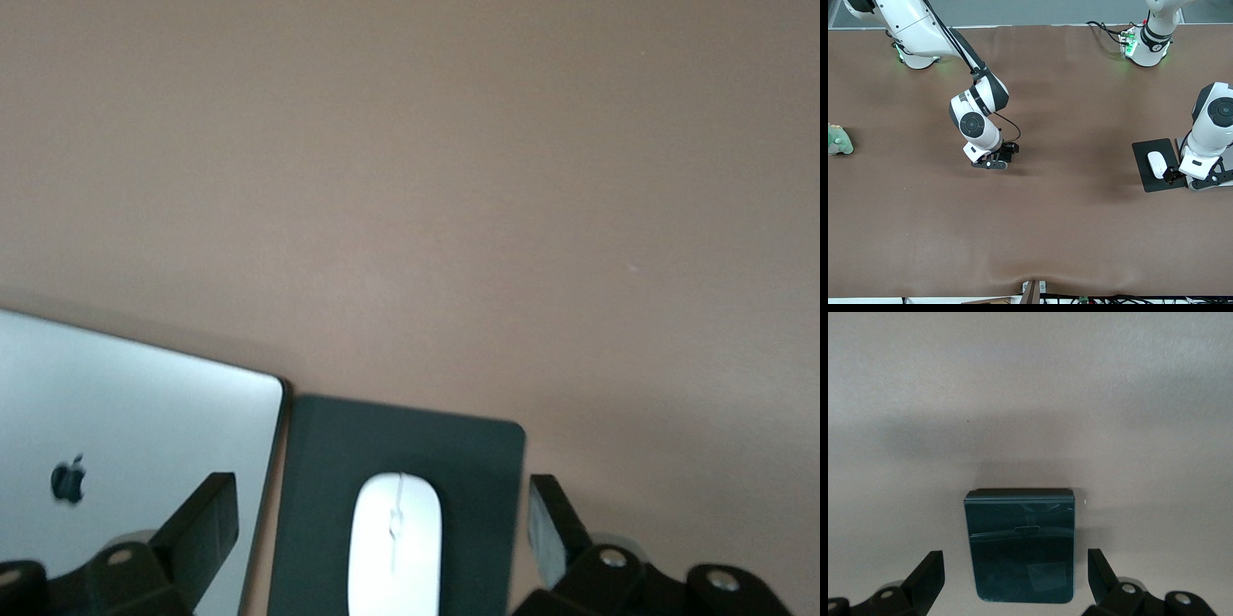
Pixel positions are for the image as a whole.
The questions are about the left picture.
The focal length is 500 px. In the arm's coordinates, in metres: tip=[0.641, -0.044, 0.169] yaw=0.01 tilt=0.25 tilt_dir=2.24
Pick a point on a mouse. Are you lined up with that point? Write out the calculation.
Mouse: pixel (397, 541)
Spot straight below the gripper: (439, 432)
Error right in the image ≈ -0.026 m
Error up in the image ≈ -0.067 m
Image right, in the arm's axes = (cos(yaw), sin(yaw)) = (cos(0.01), sin(0.01)) = (1.000, 0.010)
Image up, in the arm's axes = (-sin(yaw), cos(yaw)) = (-0.010, 1.000)
Move = error right · image right + error up · image up = -0.026 · (1.000, 0.010) + (-0.067) · (-0.010, 1.000) = (-0.025, -0.067) m
Target = tip + move = (0.641, -0.044) + (-0.025, -0.067) = (0.616, -0.111) m
Distance to move = √((-0.025)² + (-0.067)²) = 0.072 m
Lined up (within 0.02 m)? 0.072 ≥ 0.02, so no
